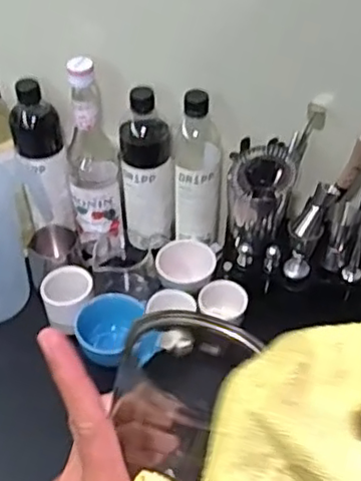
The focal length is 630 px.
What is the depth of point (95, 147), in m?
0.79
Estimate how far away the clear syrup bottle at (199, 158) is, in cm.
84.5
